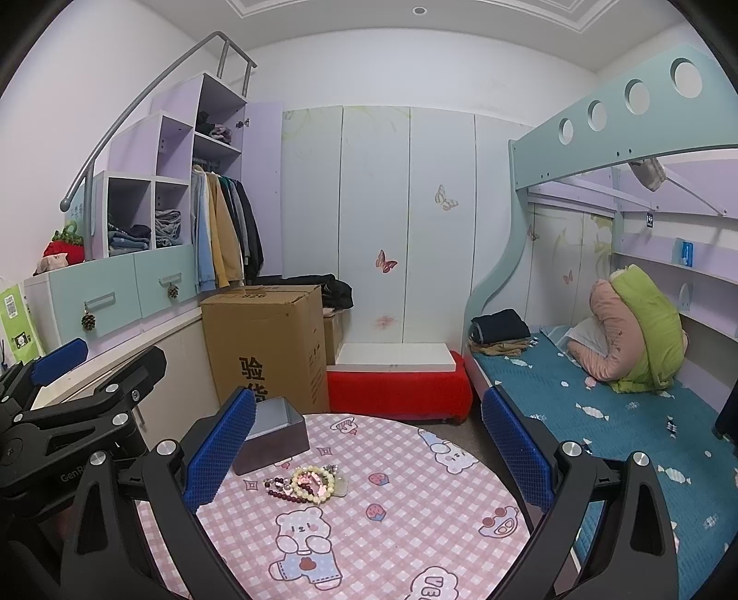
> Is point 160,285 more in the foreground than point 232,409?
no
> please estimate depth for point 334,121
1.43 m
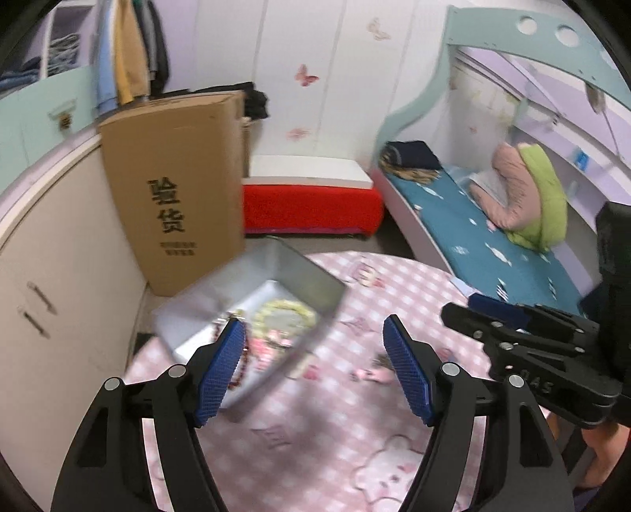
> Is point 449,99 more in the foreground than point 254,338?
no
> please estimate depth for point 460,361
0.23 m
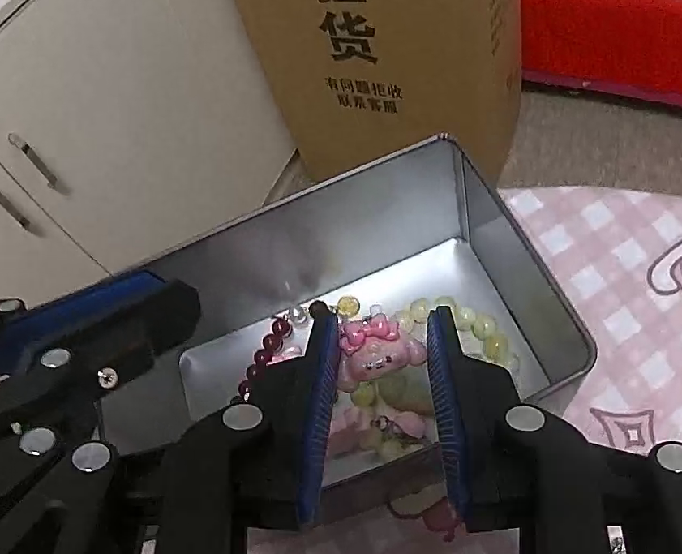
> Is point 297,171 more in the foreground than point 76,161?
no
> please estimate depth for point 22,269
0.60 m
